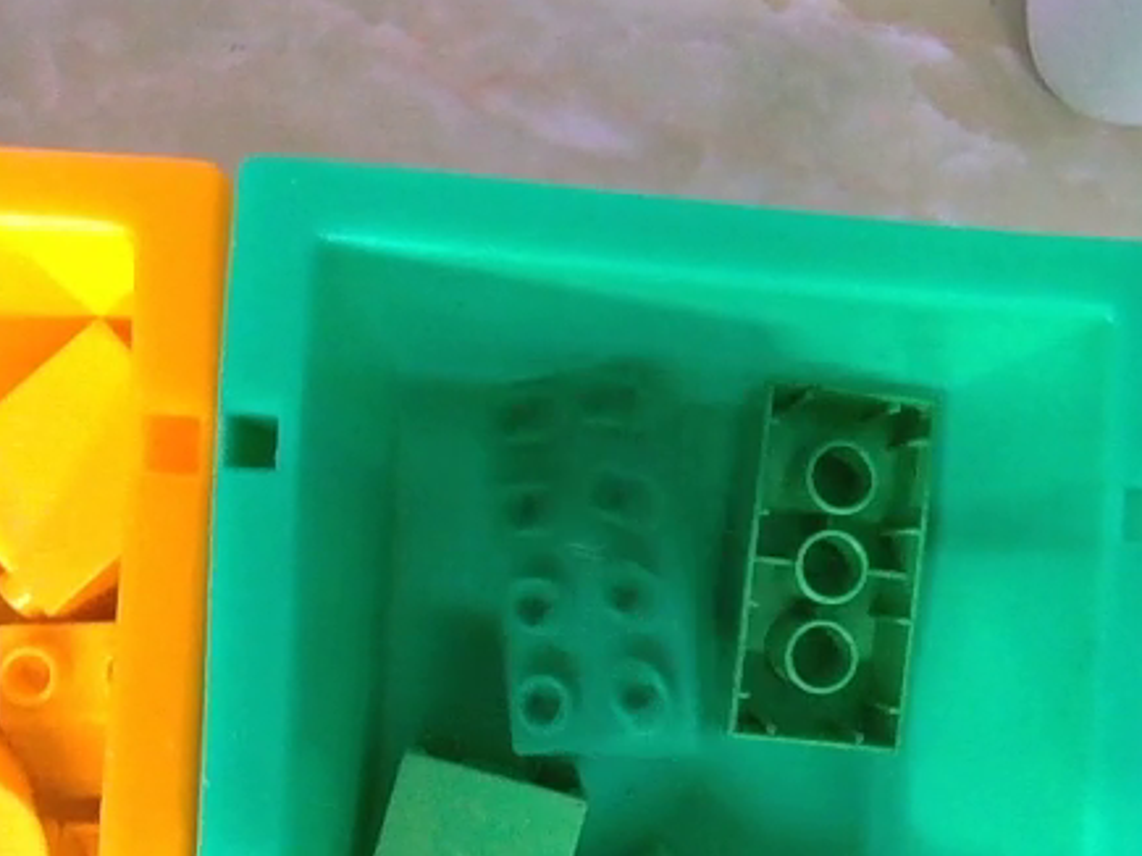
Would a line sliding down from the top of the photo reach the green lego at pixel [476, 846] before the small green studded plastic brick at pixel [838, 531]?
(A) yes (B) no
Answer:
B
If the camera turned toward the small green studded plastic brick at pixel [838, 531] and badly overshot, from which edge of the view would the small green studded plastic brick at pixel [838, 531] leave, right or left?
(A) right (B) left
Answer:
B
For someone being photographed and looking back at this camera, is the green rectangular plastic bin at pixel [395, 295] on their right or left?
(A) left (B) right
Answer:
B
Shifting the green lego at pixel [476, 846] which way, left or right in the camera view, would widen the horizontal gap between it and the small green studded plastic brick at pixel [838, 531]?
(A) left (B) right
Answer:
A
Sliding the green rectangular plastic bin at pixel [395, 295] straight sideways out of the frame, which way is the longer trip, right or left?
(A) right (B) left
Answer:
A
